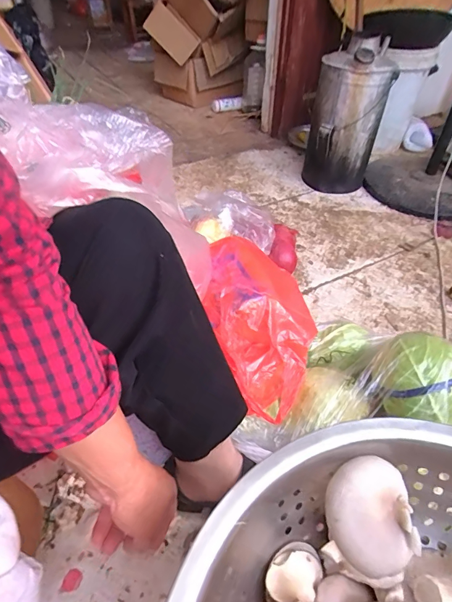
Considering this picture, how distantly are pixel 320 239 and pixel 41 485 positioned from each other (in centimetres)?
88.1

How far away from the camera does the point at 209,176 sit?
130.9 cm

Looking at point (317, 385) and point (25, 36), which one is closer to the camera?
point (317, 385)

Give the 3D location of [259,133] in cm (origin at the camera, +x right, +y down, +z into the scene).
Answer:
(14.0, -71.0, 157.2)

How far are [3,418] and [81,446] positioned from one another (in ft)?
0.208

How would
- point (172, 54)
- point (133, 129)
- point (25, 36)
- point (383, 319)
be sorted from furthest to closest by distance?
point (172, 54)
point (25, 36)
point (383, 319)
point (133, 129)

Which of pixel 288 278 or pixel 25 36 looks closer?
pixel 288 278

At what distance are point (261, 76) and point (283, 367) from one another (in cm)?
128.2

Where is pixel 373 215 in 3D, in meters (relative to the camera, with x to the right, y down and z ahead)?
(0.458, -0.265, 1.150)

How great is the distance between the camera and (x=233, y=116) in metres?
1.675

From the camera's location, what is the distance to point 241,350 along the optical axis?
0.582 m

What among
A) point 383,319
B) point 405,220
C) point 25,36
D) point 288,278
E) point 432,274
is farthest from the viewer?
point 25,36

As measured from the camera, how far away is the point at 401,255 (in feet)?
3.334

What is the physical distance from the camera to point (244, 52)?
151.1cm

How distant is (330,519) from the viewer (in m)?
0.307

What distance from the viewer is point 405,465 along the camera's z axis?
329 mm

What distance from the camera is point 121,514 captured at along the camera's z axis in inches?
13.37

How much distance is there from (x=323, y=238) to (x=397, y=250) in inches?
8.00

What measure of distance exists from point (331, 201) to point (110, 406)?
1072 millimetres

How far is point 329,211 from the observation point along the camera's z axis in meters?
1.176

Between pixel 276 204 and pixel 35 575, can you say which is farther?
pixel 276 204

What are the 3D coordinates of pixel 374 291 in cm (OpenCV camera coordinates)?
(36.9, -2.4, 92.2)

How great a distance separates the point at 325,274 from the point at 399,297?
0.613 feet
